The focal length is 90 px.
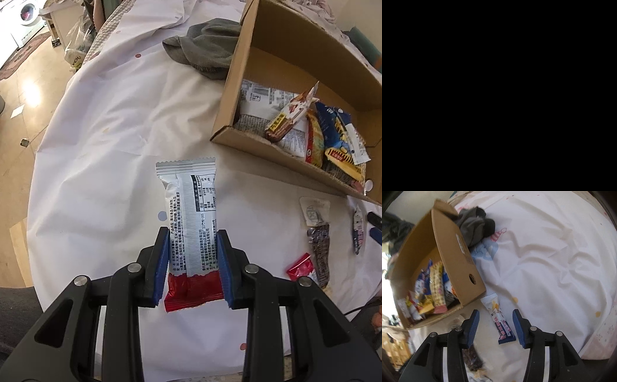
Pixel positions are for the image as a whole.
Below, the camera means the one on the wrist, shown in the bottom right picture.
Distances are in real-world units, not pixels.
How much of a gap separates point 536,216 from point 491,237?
12.9 centimetres

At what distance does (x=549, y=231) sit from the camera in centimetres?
13.6

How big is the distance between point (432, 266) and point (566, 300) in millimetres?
250

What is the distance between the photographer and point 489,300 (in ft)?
0.497

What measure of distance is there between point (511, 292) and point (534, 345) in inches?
3.95

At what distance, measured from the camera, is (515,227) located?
17.0 cm

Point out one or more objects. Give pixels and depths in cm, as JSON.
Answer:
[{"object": "white-and-blue snack stick", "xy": [498, 317], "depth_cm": 14.1}, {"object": "box", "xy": [452, 252], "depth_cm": 11.2}]

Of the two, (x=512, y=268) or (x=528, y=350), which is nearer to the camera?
(x=528, y=350)

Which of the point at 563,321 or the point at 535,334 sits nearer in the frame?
the point at 535,334

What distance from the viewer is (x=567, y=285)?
0.116 metres

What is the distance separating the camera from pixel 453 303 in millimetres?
152

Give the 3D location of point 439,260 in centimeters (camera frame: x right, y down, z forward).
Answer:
(-14.9, -7.4, 19.6)

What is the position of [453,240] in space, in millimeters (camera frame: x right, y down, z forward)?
(-73, -84, 127)

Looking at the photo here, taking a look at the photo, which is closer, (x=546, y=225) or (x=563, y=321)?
(x=563, y=321)

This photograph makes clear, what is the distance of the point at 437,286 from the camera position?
5.23 inches

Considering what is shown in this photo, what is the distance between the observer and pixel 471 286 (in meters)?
0.126

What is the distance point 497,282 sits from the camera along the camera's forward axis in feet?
0.540

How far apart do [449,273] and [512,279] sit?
10.4 centimetres
